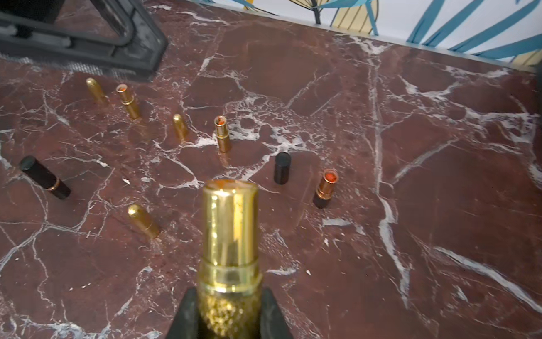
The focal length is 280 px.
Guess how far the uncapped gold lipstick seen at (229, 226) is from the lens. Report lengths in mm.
About 75 mm from the camera.

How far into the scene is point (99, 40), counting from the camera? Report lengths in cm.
Its depth is about 8.9 cm.

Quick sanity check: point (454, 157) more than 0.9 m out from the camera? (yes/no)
No.

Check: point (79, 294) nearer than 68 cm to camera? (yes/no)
Yes.

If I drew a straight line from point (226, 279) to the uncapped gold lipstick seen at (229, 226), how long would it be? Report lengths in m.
Looks like 0.014 m.

